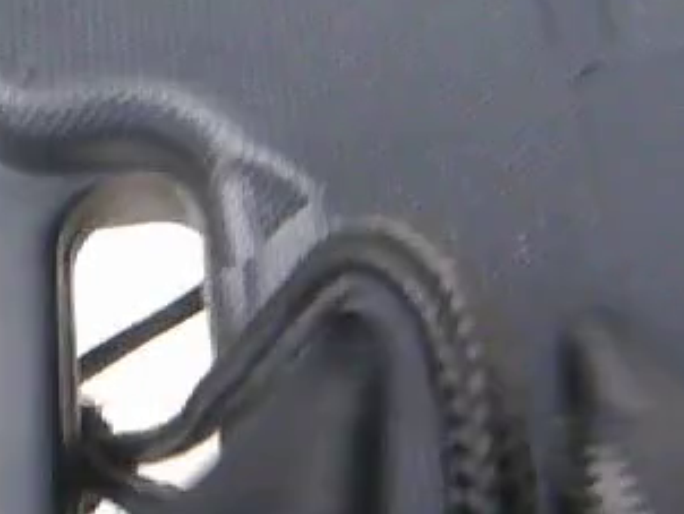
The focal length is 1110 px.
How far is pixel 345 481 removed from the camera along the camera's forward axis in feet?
0.265

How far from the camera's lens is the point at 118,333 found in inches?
16.95

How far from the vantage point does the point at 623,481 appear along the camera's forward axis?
7.6 cm

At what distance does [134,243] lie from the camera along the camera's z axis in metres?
0.438

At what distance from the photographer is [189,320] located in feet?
1.337
